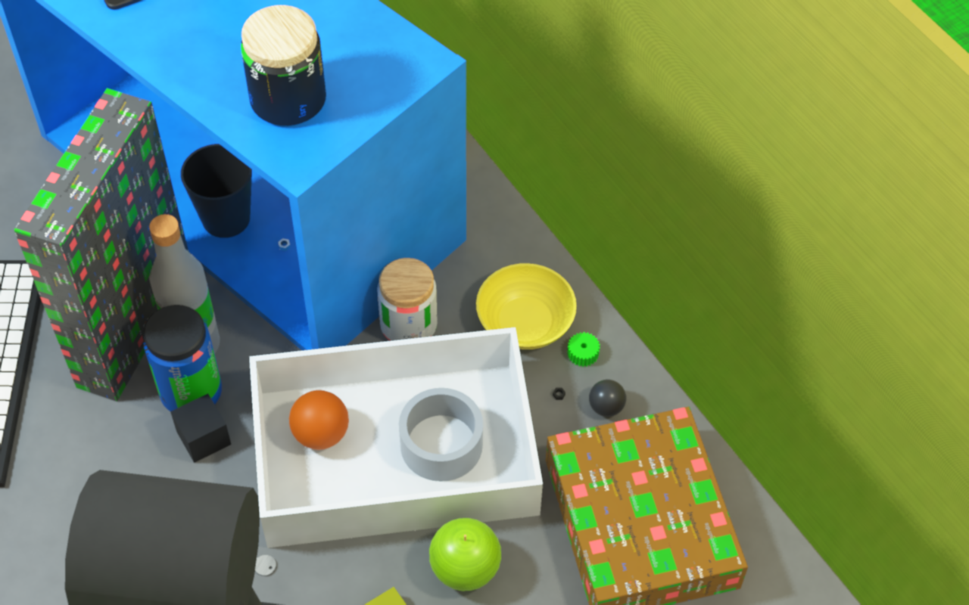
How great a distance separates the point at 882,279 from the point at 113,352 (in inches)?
35.87

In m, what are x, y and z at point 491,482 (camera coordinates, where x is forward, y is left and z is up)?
(1.806, -0.008, -0.201)

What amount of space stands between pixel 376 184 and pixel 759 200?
0.62 m

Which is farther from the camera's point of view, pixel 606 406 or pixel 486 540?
pixel 606 406

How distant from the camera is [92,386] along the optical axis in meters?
1.85

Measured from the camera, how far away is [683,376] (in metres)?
2.61

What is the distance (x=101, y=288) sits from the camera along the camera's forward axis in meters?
1.73

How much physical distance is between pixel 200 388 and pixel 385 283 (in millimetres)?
238

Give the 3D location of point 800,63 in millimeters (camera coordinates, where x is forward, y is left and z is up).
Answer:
(1893, -369, 279)

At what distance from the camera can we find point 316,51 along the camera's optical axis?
1614 mm

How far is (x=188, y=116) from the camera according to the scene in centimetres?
168.6

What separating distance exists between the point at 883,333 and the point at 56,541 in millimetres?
1018

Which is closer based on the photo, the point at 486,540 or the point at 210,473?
the point at 486,540

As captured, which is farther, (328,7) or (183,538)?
(328,7)

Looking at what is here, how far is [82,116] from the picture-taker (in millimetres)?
2082

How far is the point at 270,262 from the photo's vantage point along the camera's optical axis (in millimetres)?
1958

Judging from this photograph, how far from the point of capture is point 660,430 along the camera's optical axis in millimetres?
1784

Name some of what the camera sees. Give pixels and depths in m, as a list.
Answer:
- box (645, 511): 1.729 m
- ball (319, 420): 1.778 m
